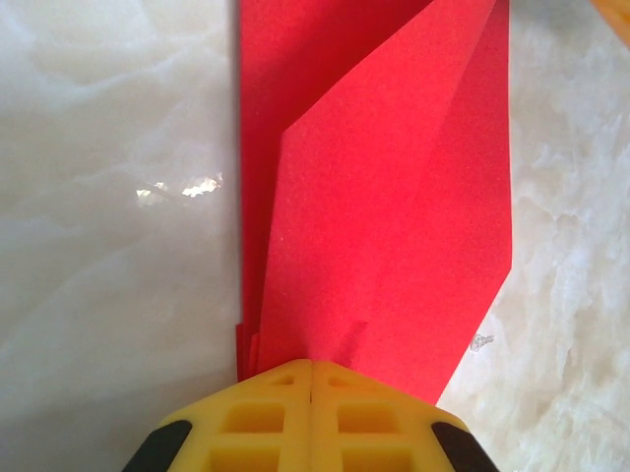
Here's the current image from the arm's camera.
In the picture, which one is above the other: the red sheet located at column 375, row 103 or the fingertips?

the red sheet located at column 375, row 103

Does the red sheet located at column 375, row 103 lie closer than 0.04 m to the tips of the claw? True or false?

false

